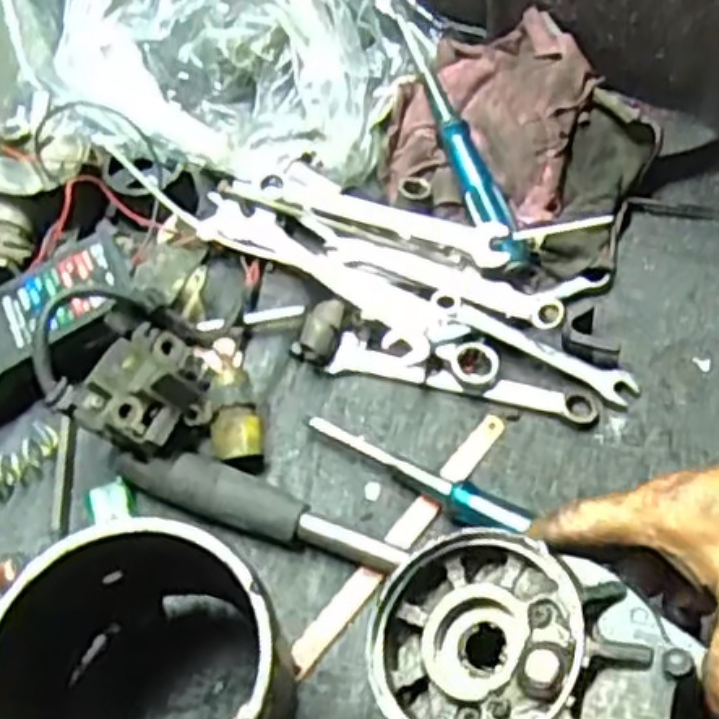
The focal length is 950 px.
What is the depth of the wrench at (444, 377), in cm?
55.2
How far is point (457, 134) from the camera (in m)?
0.590
